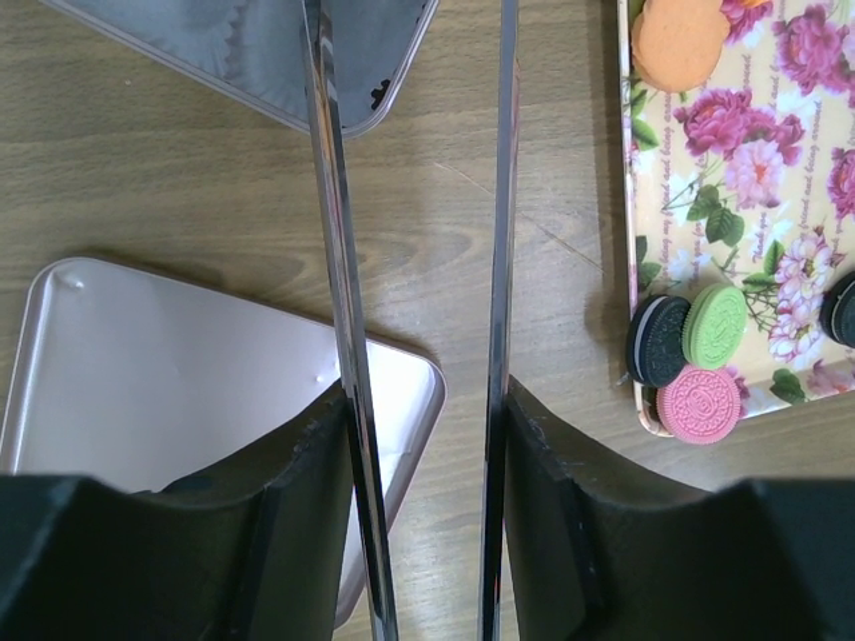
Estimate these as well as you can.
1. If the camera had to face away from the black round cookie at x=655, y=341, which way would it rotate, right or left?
left
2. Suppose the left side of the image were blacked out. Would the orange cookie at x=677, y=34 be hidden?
no
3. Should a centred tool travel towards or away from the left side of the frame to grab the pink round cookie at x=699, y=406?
away from
